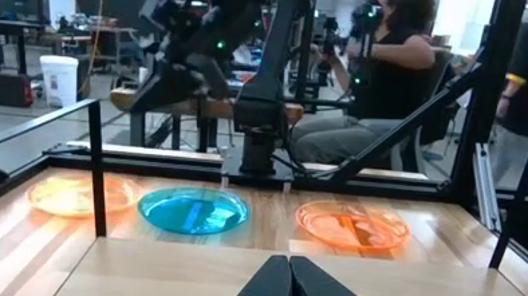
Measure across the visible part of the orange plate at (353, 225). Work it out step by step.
Physical span ~ 16.6 cm
Edge pixels: (297, 218), (409, 235)
Span in the image = sqrt((409 - 297)**2 + (235 - 218)**2) = 113 px
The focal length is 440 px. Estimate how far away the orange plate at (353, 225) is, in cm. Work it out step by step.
Depth = focal length * physical span / span in the image = 440 * 16.6 / 113 = 64.6 cm
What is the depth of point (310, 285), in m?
0.085
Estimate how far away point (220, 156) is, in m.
0.888
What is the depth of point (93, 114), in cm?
39.7
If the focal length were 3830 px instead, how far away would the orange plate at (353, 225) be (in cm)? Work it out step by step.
Depth = focal length * physical span / span in the image = 3830 * 16.6 / 113 = 562.6 cm
